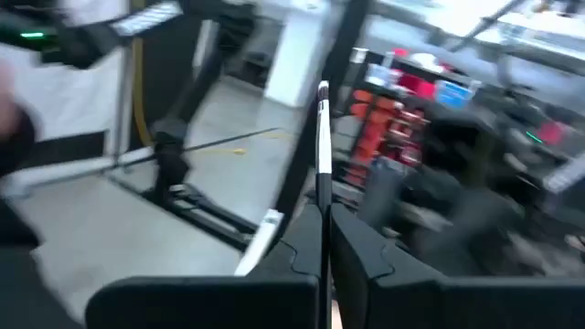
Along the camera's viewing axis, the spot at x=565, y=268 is 6.7 in out.
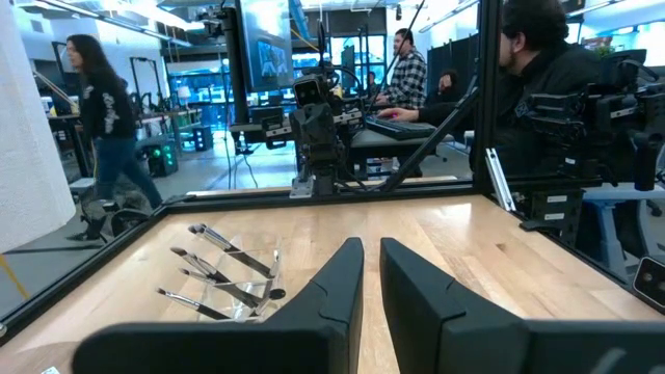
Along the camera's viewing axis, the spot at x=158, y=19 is 184.5 in out.
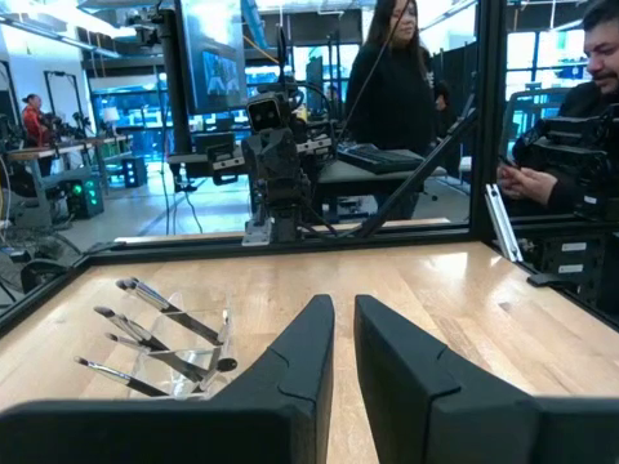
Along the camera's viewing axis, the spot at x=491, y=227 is 29.9 in out.
